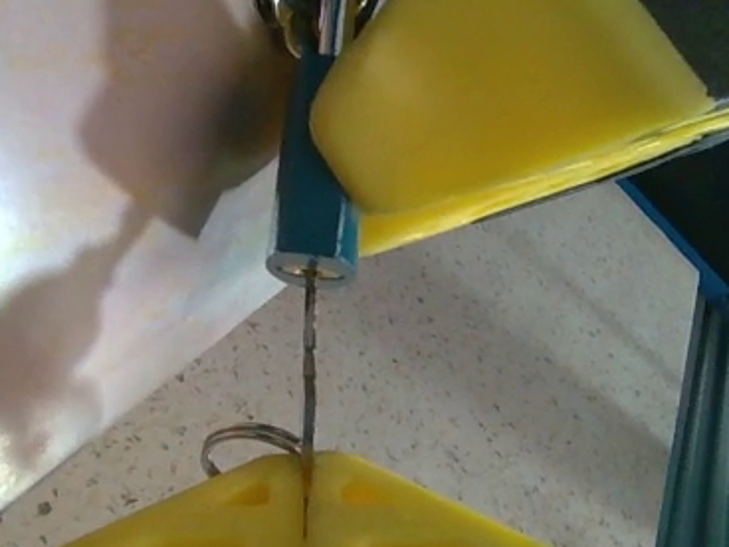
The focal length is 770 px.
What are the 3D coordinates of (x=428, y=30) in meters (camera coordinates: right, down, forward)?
(0.007, -0.027, 0.084)

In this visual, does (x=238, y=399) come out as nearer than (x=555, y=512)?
Yes

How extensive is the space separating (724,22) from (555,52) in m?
0.018

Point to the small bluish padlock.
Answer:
(312, 207)

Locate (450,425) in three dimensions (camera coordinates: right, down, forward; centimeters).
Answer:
(3.4, 6.1, 32.6)

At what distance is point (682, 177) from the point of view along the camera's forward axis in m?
0.683

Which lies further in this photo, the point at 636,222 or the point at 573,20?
the point at 636,222

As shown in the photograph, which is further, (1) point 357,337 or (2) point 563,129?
(1) point 357,337

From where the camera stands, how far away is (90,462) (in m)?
0.211

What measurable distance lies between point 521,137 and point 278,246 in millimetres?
30

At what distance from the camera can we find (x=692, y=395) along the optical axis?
50.2cm

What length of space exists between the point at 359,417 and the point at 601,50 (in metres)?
0.227

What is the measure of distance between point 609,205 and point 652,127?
0.544 m

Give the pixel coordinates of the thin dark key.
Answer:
[308, 355]

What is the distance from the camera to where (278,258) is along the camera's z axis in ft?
0.298

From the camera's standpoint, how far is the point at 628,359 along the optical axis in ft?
1.539

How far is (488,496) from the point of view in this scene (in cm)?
31.5

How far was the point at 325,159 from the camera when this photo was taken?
0.090 m

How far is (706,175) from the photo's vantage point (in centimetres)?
67.4
